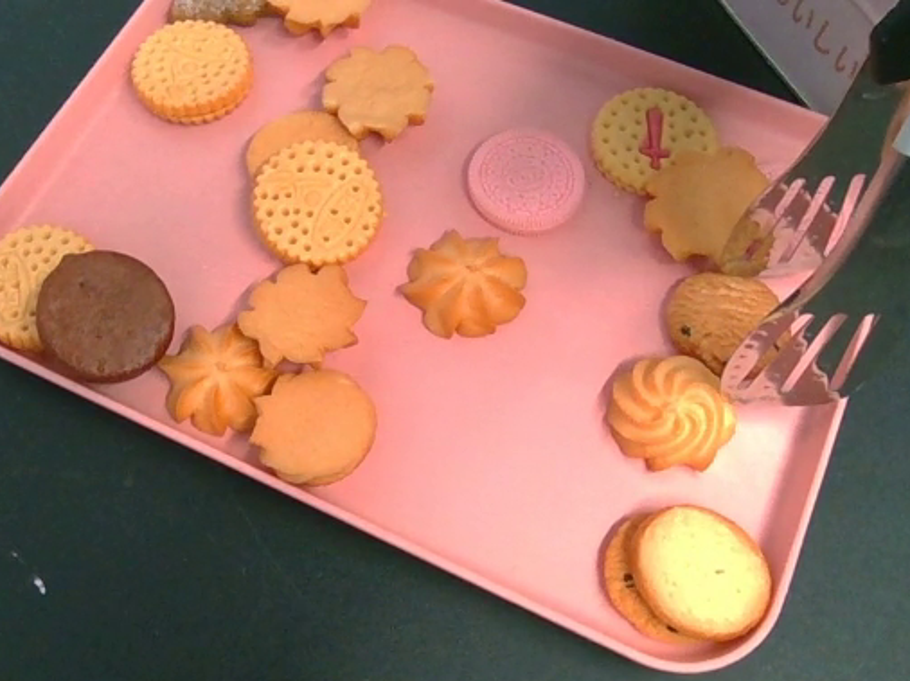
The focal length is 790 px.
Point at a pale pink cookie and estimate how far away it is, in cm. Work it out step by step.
Location: (524, 166)
Endpoints: (468, 181), (583, 181)
Size in the image = 583 - 468 = 115 px
Real size ≈ 4.3 cm
Distance from the camera = focal length × real size / size in the image = 790 × 4.3 / 115 = 29.5 cm
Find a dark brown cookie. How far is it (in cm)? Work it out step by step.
Location: (105, 300)
Endpoints: (38, 316), (173, 316)
Size in the image = 173 - 38 = 135 px
Real size ≈ 4.2 cm
Distance from the camera = focal length × real size / size in the image = 790 × 4.2 / 135 = 24.6 cm
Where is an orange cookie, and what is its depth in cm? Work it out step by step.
Location: (380, 85)
Endpoints: (322, 92), (432, 92)
Size in the image = 432 - 322 = 110 px
Real size ≈ 4.2 cm
Distance from the camera = focal length × real size / size in the image = 790 × 4.2 / 110 = 30.2 cm
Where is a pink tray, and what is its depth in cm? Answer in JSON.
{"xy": [497, 484], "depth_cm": 25.9}
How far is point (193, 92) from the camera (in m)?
0.302
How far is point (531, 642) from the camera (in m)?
0.244
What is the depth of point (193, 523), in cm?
25.9
